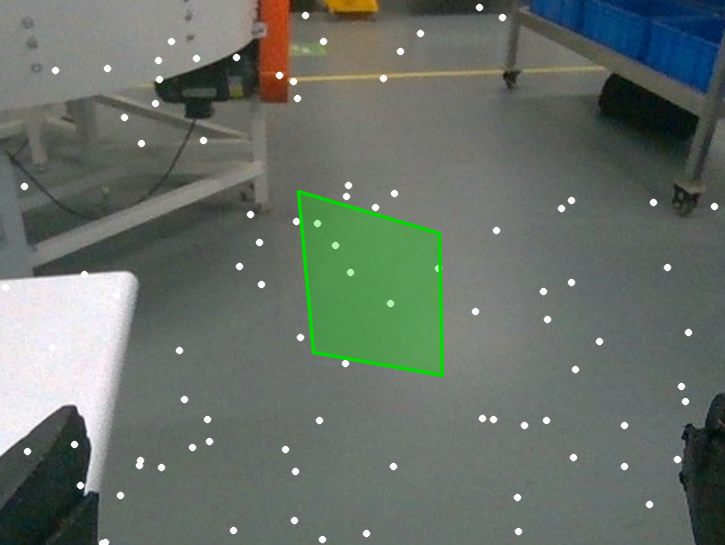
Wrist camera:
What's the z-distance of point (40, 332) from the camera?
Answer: 55.1 centimeters
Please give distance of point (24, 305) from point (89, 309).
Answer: 5.7 centimeters
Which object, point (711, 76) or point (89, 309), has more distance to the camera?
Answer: point (711, 76)
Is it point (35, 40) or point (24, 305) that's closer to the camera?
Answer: point (24, 305)
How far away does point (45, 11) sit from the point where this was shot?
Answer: 146.4 centimeters
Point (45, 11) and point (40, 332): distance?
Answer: 115.6 centimeters
